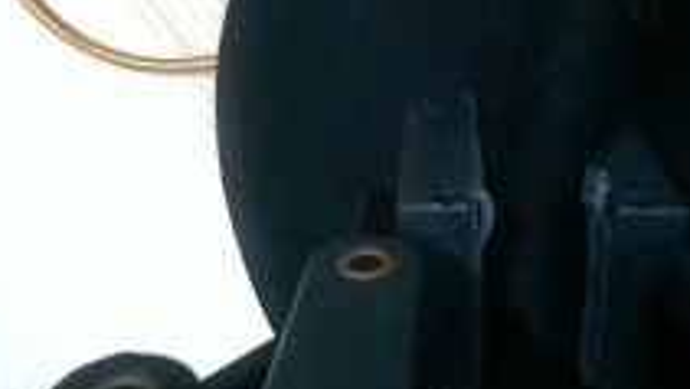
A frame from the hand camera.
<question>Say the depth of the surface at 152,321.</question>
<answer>27.8 cm</answer>
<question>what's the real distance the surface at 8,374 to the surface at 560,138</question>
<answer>25.2 cm</answer>
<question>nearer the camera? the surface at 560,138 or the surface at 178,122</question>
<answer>the surface at 560,138</answer>
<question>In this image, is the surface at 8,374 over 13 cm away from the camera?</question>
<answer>yes</answer>
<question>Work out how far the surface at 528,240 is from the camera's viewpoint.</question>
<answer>8.8 cm</answer>
